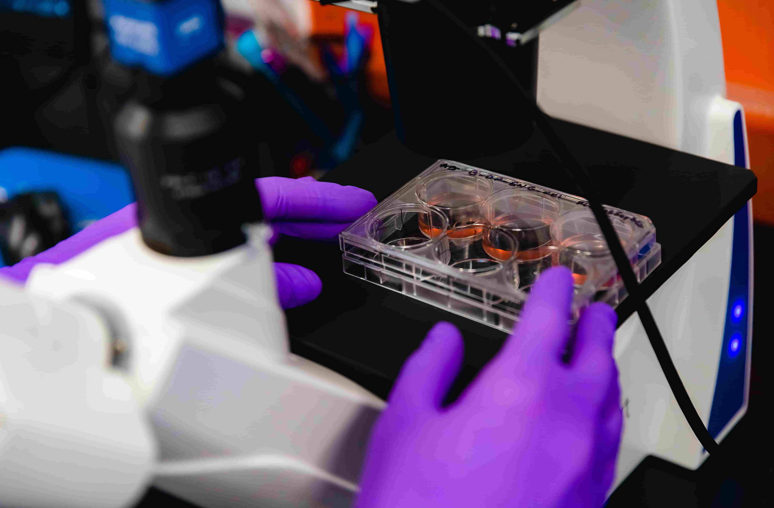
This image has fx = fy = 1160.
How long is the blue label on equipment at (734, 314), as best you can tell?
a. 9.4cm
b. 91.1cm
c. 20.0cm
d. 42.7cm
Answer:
c. 20.0cm
